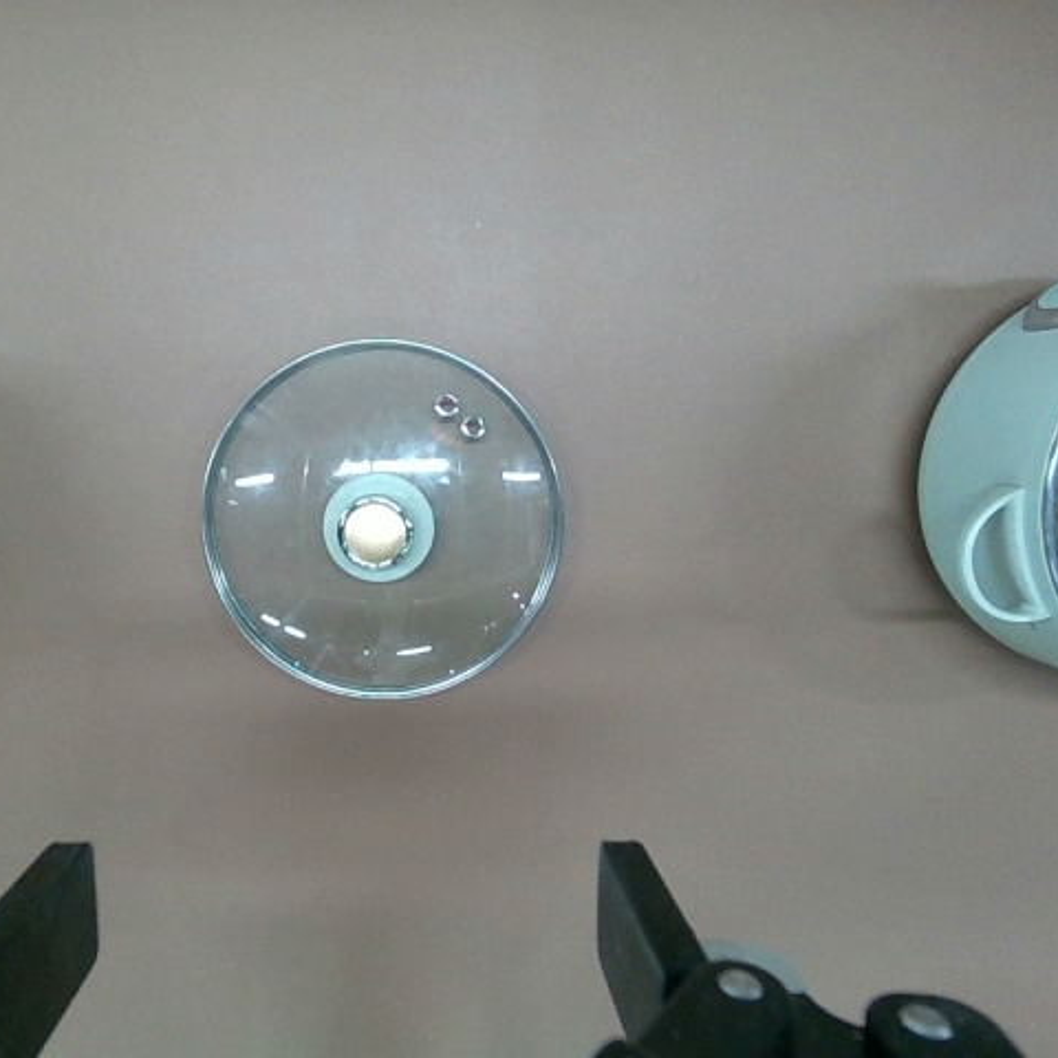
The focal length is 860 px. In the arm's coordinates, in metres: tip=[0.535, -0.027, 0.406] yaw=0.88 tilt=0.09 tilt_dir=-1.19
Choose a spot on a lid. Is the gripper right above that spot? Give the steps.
Lid: at (384, 505)
Where the gripper would land: (414, 536)
Error right in the image ~ -0.017 m
Error up in the image ~ 0.021 m
Image right, in the arm's axes = (cos(yaw), sin(yaw)) = (cos(0.88), sin(0.88)) = (0.637, 0.771)
Image up, in the arm's axes = (-sin(yaw), cos(yaw)) = (-0.771, 0.637)
Move = error right * image right + error up * image up = -0.017 * (0.637, 0.771) + 0.021 * (-0.771, 0.637) = (-0.027, 0.000) m
Goal = tip + move = (0.535, -0.027) + (-0.027, 0.000) = (0.508, -0.027) m
Length of the move = sqrt((-0.027)**2 + 0.000**2) = 0.027 m
Lined up (within 0.02 m)? 0.027 >= 0.02, so no
